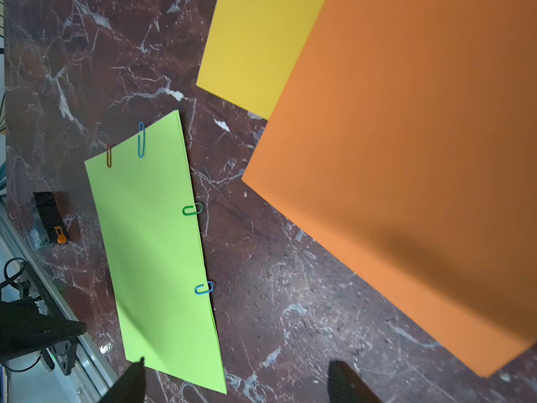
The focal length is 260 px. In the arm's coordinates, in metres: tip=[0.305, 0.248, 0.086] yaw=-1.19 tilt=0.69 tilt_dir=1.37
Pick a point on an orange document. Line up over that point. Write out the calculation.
Orange document: pixel (457, 176)
Spot straight below the gripper: (310, 304)
Error right in the image ≈ 0.063 m
Error up in the image ≈ 0.069 m
Image right, in the arm's axes = (cos(yaw), sin(yaw)) = (cos(-1.19), sin(-1.19)) = (0.372, -0.928)
Image up, in the arm's axes = (-sin(yaw), cos(yaw)) = (0.928, 0.372)
Move = error right · image right + error up · image up = 0.063 · (0.372, -0.928) + 0.069 · (0.928, 0.372) = (0.087, -0.033) m
Goal = tip + move = (0.305, 0.248) + (0.087, -0.033) = (0.392, 0.215) m
Length of the move = √(0.087² + (-0.033)²) = 0.093 m
Lined up already (within 0.02 m)? 0.093 ≥ 0.02, so no
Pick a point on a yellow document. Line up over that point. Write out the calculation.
Yellow document: pixel (256, 46)
Spot straight below the gripper: (310, 304)
Error right in the image ≈ -0.035 m
Error up in the image ≈ 0.142 m
Image right, in the arm's axes = (cos(yaw), sin(yaw)) = (cos(-1.19), sin(-1.19)) = (0.372, -0.928)
Image up, in the arm's axes = (-sin(yaw), cos(yaw)) = (0.928, 0.372)
Move = error right · image right + error up · image up = -0.035 · (0.372, -0.928) + 0.142 · (0.928, 0.372) = (0.119, 0.085) m
Goal = tip + move = (0.305, 0.248) + (0.119, 0.085) = (0.424, 0.333) m
Length of the move = √(0.119² + 0.085²) = 0.146 m
Lined up already (within 0.02 m)? 0.146 ≥ 0.02, so no
